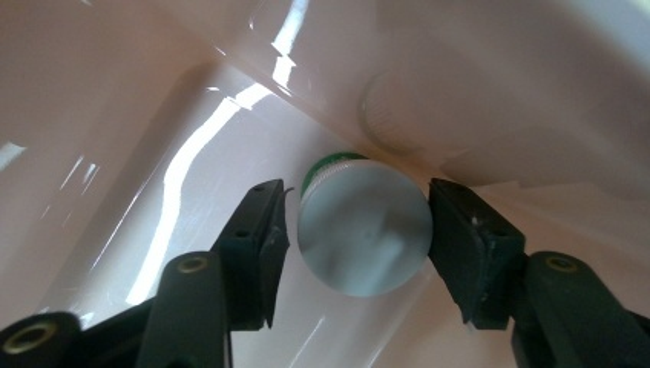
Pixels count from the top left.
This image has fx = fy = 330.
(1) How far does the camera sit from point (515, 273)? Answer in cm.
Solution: Somewhere near 7.3 centimetres.
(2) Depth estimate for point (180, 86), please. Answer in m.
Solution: Close to 0.137 metres.
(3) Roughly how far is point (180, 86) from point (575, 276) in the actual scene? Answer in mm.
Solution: 144 millimetres or so.
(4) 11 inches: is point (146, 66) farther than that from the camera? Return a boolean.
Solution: False
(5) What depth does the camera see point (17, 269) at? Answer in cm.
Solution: The camera is 13.7 centimetres from point (17, 269).
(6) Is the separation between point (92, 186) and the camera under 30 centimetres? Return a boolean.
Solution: True
